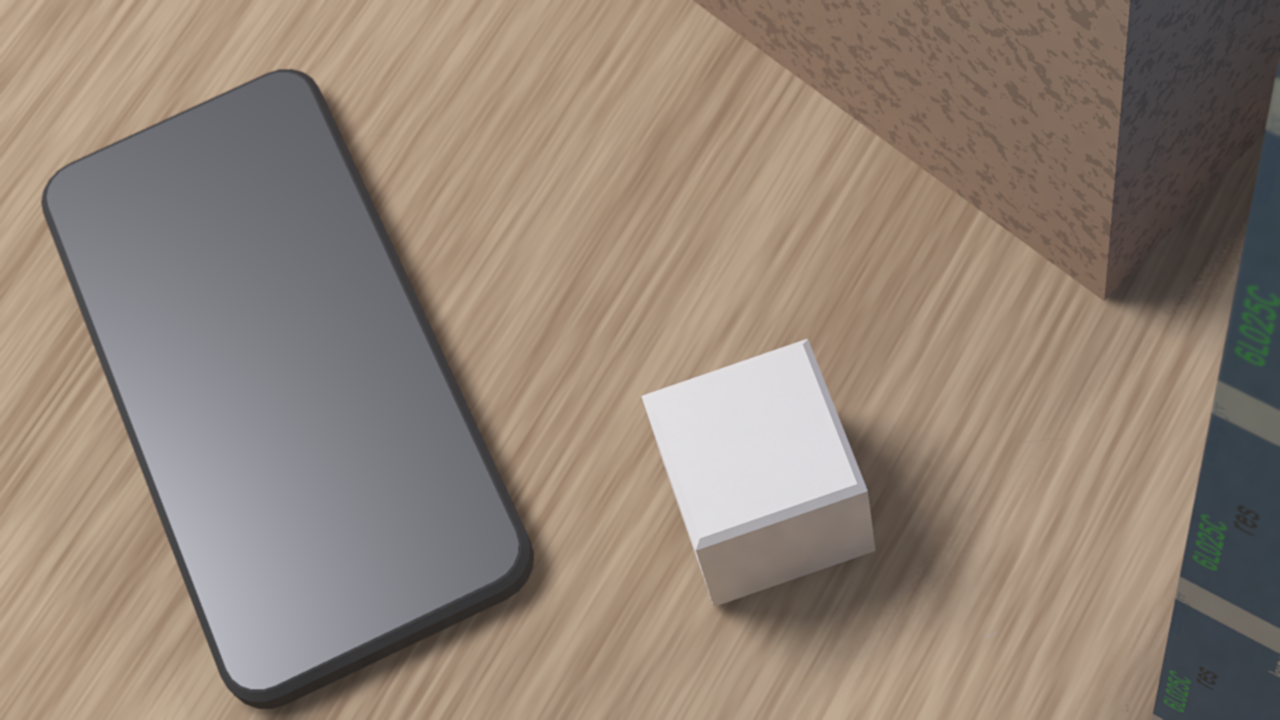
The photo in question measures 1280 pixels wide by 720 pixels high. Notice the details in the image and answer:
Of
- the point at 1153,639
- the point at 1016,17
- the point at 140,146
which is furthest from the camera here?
the point at 140,146

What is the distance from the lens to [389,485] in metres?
0.48

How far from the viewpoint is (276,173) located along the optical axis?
1.712 feet

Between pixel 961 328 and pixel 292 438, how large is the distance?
142 millimetres

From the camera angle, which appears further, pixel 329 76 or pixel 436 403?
pixel 329 76

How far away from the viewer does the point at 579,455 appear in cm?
49.1

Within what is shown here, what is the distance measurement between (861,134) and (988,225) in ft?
0.12

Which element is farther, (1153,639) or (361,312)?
(361,312)

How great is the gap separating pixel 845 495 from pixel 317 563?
112mm

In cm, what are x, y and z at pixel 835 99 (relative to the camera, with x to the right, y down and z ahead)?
(4.3, -5.7, 51.7)

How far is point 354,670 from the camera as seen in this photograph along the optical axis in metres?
0.47

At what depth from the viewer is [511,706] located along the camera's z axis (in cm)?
46.9

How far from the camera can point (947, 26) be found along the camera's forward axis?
44.9 cm

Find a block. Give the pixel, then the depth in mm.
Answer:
(761, 472), 446 mm

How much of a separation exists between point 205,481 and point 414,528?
4.7 centimetres

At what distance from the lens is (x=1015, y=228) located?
0.50 meters

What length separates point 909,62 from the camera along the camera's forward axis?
1.555ft

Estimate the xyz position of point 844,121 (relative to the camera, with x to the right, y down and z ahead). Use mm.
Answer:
(45, -53, 517)
